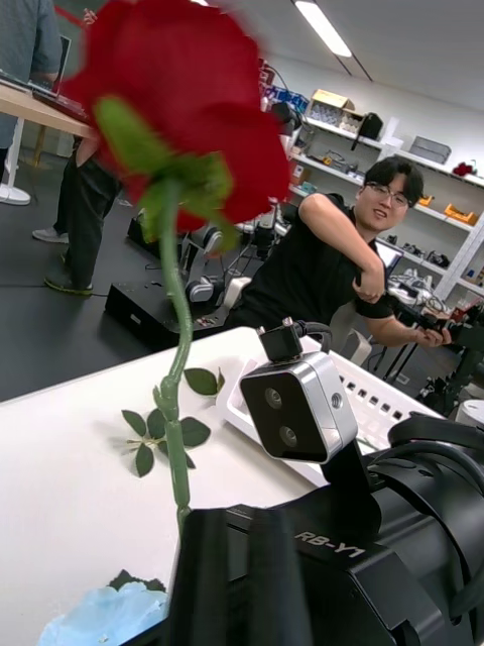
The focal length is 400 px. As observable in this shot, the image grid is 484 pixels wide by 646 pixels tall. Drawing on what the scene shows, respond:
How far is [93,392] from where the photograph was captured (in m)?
0.584

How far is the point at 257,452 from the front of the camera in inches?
23.95

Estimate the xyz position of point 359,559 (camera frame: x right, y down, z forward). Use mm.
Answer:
(39, 78, 130)

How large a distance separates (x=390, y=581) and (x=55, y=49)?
1.912 meters

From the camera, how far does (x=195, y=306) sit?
2.515m

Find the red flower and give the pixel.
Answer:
(182, 112)

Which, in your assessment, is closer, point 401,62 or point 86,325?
point 86,325

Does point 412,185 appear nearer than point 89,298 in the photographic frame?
Yes

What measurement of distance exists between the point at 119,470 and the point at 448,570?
1.313 feet

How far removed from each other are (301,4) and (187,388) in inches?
209.60

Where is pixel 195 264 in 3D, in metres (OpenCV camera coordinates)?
(-0.271, -0.354, 2.400)

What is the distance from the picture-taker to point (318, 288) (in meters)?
1.425

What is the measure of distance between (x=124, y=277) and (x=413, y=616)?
9.899ft

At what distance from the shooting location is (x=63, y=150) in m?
4.633

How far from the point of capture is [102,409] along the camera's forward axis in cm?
56.0

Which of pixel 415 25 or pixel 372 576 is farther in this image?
pixel 415 25

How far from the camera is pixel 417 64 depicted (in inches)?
177.54

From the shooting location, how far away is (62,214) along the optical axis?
2777mm
